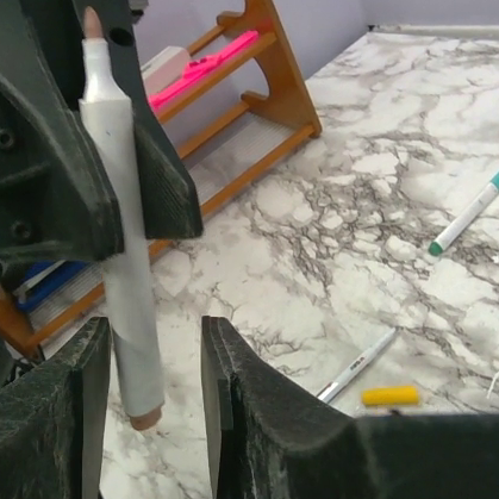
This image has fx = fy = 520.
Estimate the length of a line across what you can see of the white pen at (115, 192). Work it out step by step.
Physical size ≈ 12.6 cm
Endpoints: (94, 12), (143, 429)
Size in pixels = √((143 − 94)² + (429 − 12)²) = 420 px
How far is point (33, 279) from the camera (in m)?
0.725
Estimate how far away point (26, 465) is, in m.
0.061
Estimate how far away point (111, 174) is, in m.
0.124
